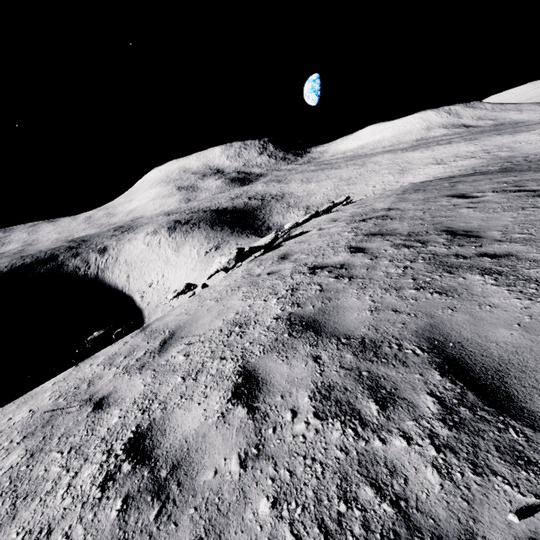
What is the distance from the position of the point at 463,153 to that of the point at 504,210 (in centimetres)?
8307

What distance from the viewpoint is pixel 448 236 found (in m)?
5.31

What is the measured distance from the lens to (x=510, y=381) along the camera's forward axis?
2.06 m

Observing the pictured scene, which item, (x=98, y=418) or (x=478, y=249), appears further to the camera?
(x=478, y=249)

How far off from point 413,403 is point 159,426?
2.22 m

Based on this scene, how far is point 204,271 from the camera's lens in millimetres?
58188

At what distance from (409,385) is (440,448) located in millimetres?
548

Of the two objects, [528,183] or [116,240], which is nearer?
[528,183]

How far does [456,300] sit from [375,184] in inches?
3198

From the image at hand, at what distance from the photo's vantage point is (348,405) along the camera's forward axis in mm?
2203

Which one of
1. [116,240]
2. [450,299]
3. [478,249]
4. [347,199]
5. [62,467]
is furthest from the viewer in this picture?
[116,240]

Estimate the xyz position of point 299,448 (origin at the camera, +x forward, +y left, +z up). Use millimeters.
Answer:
(1956, -217, -1293)

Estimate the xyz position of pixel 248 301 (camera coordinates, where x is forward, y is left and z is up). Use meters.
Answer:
(5.05, 0.40, -0.59)

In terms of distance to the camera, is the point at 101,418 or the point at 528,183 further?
the point at 528,183

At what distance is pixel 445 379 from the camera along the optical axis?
2.22 meters

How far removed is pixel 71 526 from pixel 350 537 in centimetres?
187

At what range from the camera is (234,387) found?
271cm

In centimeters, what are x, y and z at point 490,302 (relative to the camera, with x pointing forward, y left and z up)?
(304, -248, -37)

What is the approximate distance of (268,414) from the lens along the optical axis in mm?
2299

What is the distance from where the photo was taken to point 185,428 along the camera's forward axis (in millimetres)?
2377

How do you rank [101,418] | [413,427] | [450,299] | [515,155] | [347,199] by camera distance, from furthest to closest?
[515,155] → [347,199] → [450,299] → [101,418] → [413,427]

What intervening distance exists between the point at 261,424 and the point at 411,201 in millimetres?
9504

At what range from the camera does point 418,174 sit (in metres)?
68.5
